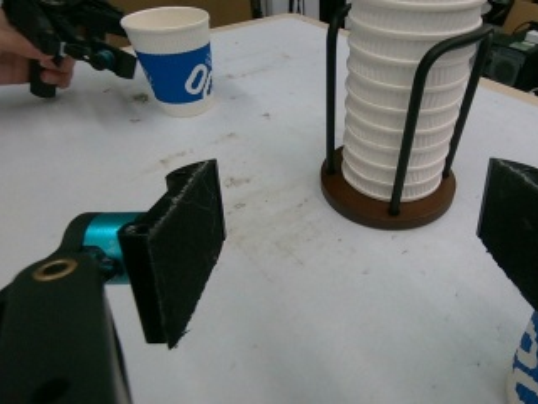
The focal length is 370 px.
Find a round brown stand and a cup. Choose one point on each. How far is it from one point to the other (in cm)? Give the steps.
Round brown stand: pixel (363, 209), depth ~ 26.1 cm
Cup: pixel (163, 54), depth ~ 33.5 cm
Gap in the image plane ~ 22.5 cm
Depth gap = 33.5 - 26.1 = 7.4 cm
Total distance = sqrt(gap in the image plane**2 + depth gap**2) = sqrt(22.5**2 + 7.4**2) = 23.7 cm
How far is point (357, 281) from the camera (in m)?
0.23
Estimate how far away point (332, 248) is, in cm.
24.8
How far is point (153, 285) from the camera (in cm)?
7.0
